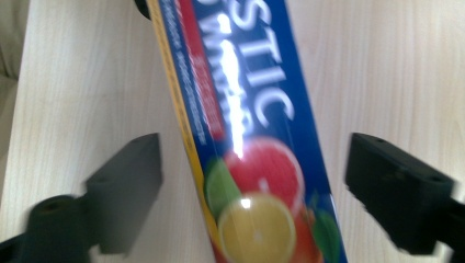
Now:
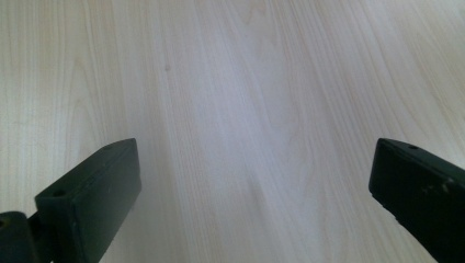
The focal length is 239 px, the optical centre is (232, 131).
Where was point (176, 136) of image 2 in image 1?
[187, 158]
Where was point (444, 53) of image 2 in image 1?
out of view
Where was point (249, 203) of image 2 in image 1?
hidden
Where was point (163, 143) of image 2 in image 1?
[175, 161]
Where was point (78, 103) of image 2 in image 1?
[103, 98]
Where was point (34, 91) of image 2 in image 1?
[64, 72]
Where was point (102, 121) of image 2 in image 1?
[123, 123]
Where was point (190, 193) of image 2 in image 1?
[186, 214]
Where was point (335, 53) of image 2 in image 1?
[365, 117]
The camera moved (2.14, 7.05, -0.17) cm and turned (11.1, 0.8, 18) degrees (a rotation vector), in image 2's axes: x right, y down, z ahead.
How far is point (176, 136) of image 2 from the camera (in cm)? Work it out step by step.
Same point in image 1: (187, 158)
Lens distortion: small
Corrected for the turn = (187, 158) rotated by (-11.1, -0.8, -18) degrees = (200, 220)
Shift in y = 220 − 136 = 84 px
Pixels from centre = 220 − 131 = 89 px
Depth = (focal length × move down − pixels from centre × move ahead) / shift = (239 × 7.05 − 89 × (-0.17)) / 84 = (1684.95 − (-15.13)) / 84 = 1700.08 / 84 = 20.2 cm
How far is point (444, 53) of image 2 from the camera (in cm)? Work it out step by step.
Same point in image 1: out of view, so can't triangulate
Depth ≈ 24.9 cm
